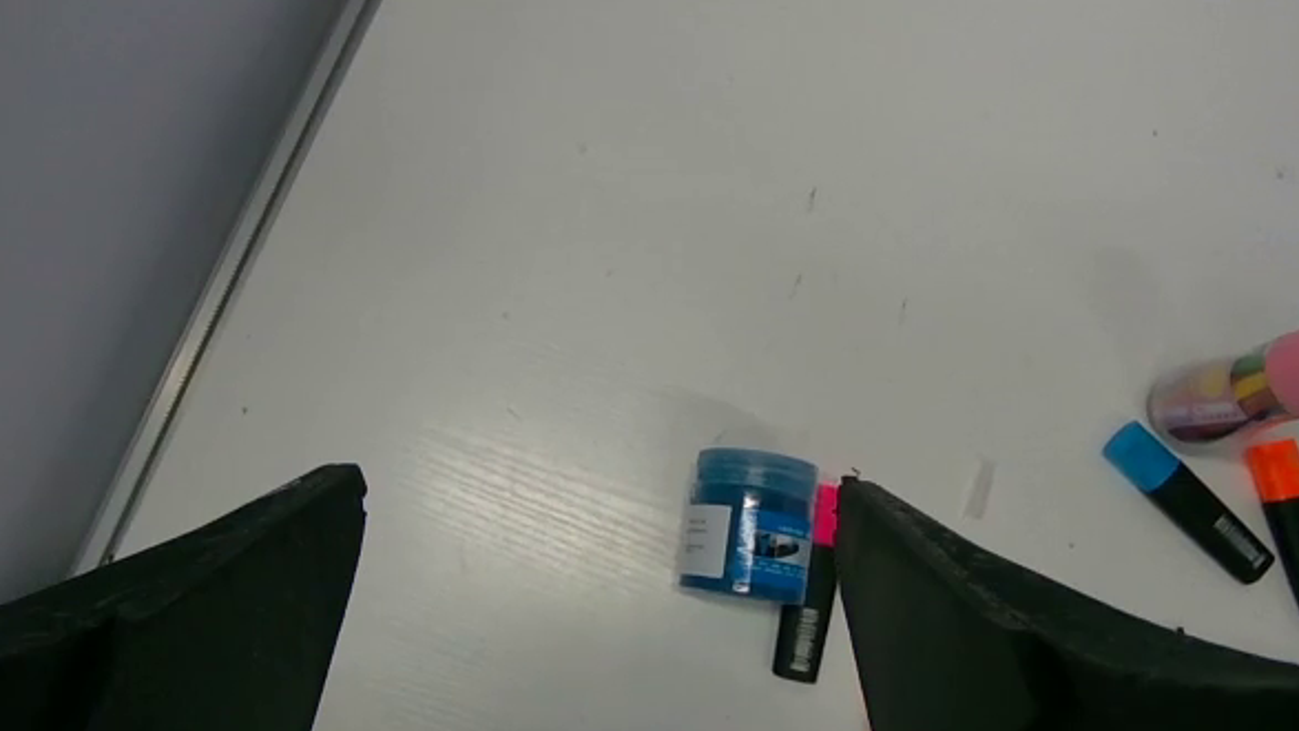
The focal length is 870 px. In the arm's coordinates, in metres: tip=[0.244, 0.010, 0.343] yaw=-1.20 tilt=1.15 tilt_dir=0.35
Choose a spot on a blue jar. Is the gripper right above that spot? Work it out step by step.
Blue jar: pixel (749, 508)
Where the gripper would land: (584, 586)
Gap right in the image ≈ 0.078 m
Gap up in the image ≈ 0.035 m
Image right, in the arm's axes = (cos(yaw), sin(yaw)) = (cos(-1.20), sin(-1.20)) = (0.362, -0.932)
Image up, in the arm's axes = (-sin(yaw), cos(yaw)) = (0.932, 0.362)
Move = gap right · image right + gap up · image up = 0.078 · (0.362, -0.932) + 0.035 · (0.932, 0.362) = (0.061, -0.060) m
Target = tip + move = (0.244, 0.010) + (0.061, -0.060) = (0.305, -0.050) m
Distance to move = √(0.061² + (-0.060)²) = 0.086 m
Lined up (within 0.02 m)? 0.086 ≥ 0.02, so no
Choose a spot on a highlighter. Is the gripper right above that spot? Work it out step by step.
Highlighter: pixel (1147, 464)
Where the gripper would land: (584, 586)
Gap right in the image ≈ 0.311 m
Gap up in the image ≈ 0.070 m
Image right, in the arm's axes = (cos(yaw), sin(yaw)) = (cos(-1.20), sin(-1.20)) = (0.362, -0.932)
Image up, in the arm's axes = (-sin(yaw), cos(yaw)) = (0.932, 0.362)
Move = gap right · image right + gap up · image up = 0.311 · (0.362, -0.932) + 0.070 · (0.932, 0.362) = (0.178, -0.265) m
Target = tip + move = (0.244, 0.010) + (0.178, -0.265) = (0.422, -0.255) m
Distance to move = √(0.178² + (-0.265)²) = 0.319 m
Lined up (within 0.02 m)? 0.319 ≥ 0.02, so no
